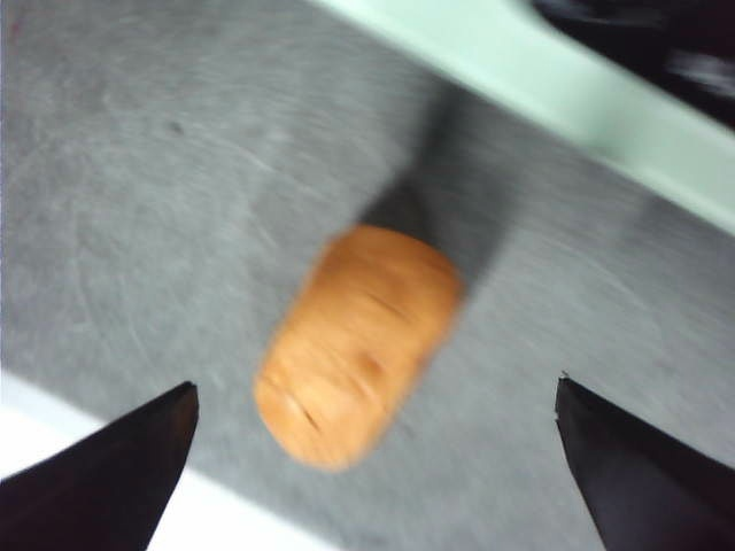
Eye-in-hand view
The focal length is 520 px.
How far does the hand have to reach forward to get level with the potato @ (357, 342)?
32 mm
